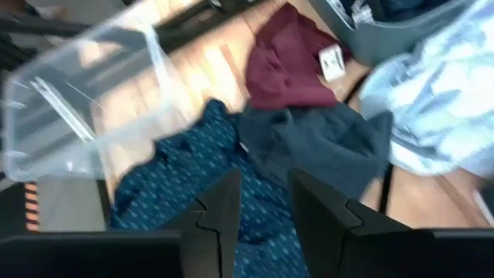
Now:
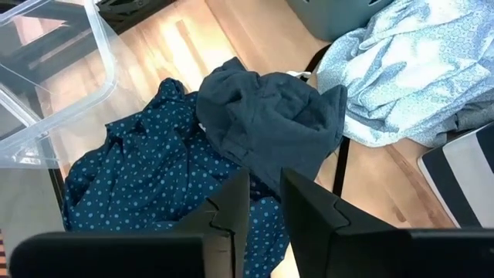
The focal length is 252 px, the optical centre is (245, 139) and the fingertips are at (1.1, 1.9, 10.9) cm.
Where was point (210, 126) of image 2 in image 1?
[252, 147]
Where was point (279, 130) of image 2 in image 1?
[322, 152]
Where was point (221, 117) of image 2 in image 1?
[264, 138]
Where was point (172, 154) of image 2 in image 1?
[216, 172]
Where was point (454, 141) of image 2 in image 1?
out of view
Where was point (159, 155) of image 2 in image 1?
[203, 173]
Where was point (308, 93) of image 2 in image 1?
[352, 118]
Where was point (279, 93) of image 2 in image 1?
[323, 117]
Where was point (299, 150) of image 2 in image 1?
[343, 174]
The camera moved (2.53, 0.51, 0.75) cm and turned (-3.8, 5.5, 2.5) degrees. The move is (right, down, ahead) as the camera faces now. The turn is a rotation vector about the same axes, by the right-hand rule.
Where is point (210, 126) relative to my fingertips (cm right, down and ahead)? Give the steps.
Match in image 1: (252, 147)
Lens distortion: small
With the camera's turn undone = (252, 147) rotated by (3.8, -5.5, -2.5) degrees = (228, 130)
Shift in x = 228 - 210 = 18 px
Pixels from centre = 228 - 245 = -17 px
Depth = (focal length * move right - pixels from centre * move ahead) / shift = (252 * 2.53 - (-17) * 0.75) / 18 = (637.56 - (-12.75)) / 18 = 650.31 / 18 = 36.1 cm
Right of the camera = (x - centre x) * depth / focal length = (210 - 245) * 36.1 / 252 = -5.0 cm
Down from the camera = (y - centre y) * depth / focal length = (126 - 139) * 36.1 / 252 = -1.9 cm
From the fingertips = (right, down, depth) - fingertips = (-5.0, -1.9, 36.1) - (1.1, 1.9, 10.9) = (-6.1, -3.8, 25.2) cm
Would closing now pinch that exact spot? no
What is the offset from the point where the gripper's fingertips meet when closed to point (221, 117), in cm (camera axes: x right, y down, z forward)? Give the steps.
Match in image 1: (264, 138)
Lens distortion: small
With the camera's turn undone = (264, 138) rotated by (3.8, -5.5, -2.5) degrees = (239, 121)
Shift in x = 239 - 221 = 18 px
Pixels from centre = 239 - 245 = -6 px
Depth = (focal length * move right - pixels from centre * move ahead) / shift = (252 * 2.53 - (-6) * 0.75) / 18 = (637.56 - (-4.5)) / 18 = 642.06 / 18 = 35.7 cm
Right of the camera = (x - centre x) * depth / focal length = (221 - 245) * 35.7 / 252 = -3.4 cm
Down from the camera = (y - centre y) * depth / focal length = (117 - 139) * 35.7 / 252 = -3.1 cm
From the fingertips = (right, down, depth) - fingertips = (-3.4, -3.1, 35.7) - (1.1, 1.9, 10.9) = (-4.5, -5.0, 24.8) cm
Would closing now pinch that exact spot? no
